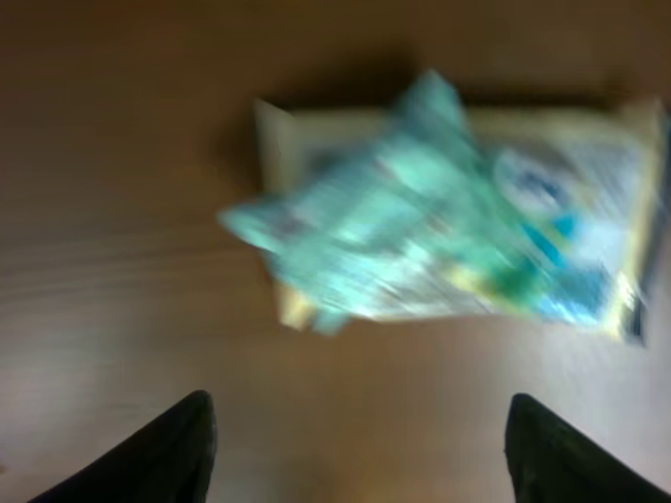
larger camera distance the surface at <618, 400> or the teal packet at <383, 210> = The surface at <618, 400>
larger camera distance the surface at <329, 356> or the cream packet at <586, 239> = The surface at <329, 356>
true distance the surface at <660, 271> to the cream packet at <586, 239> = 3.3 inches
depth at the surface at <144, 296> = 13.2 inches
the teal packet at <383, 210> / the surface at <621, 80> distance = 6.2 inches
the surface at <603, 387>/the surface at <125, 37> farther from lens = The surface at <603, 387>
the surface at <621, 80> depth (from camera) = 9.6 inches
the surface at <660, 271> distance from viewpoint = 11.1 inches
